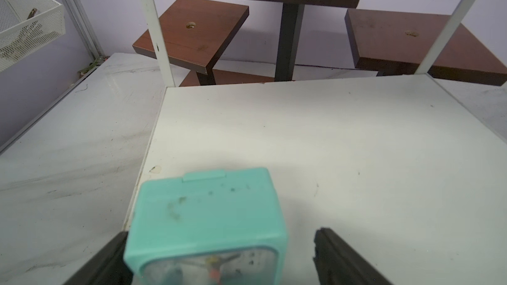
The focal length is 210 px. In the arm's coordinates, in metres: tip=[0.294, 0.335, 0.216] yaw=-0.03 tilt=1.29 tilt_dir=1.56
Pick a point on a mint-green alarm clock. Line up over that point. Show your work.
Mint-green alarm clock: pixel (206, 247)
Going straight down, the gripper lands at: (224, 241)
Offset right in the image: about -0.005 m
Offset up in the image: about -0.010 m
Image right, in the arm's axes = (cos(yaw), sin(yaw)) = (cos(-0.03), sin(-0.03)) = (1.000, -0.030)
Image up, in the arm's axes = (-sin(yaw), cos(yaw)) = (0.030, 1.000)
Move = offset right * image right + offset up * image up = -0.005 * (1.000, -0.030) + (-0.010) * (0.030, 1.000) = (-0.005, -0.010) m
New position = tip + move = (0.294, 0.335) + (-0.005, -0.010) = (0.289, 0.325) m
Distance to move = sqrt((-0.005)^2 + (-0.010)^2) = 0.011 m
Already lined up (within 0.02 m)? 0.011 < 0.02, so yes
